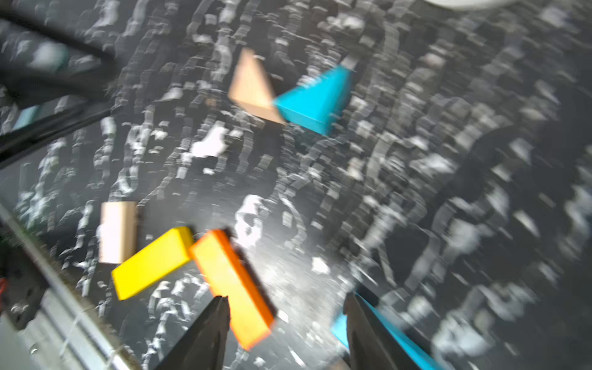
Prompt: The orange bar within 0.17 m of the fingers' ends? Return a boolean.
Response: true

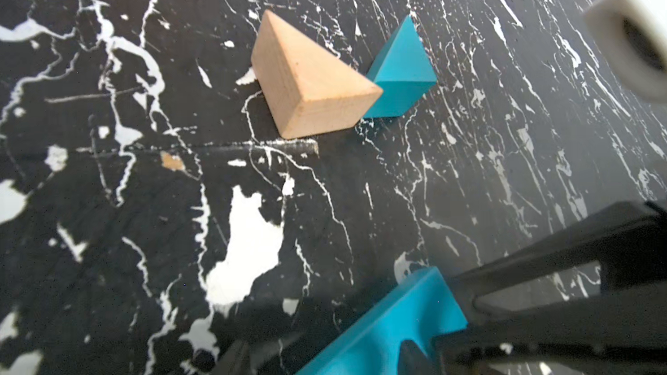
Prompt: The plain wood triangle seen at (327, 79) within 0.06 m of the fingers' ends? Return a boolean.
Response: false

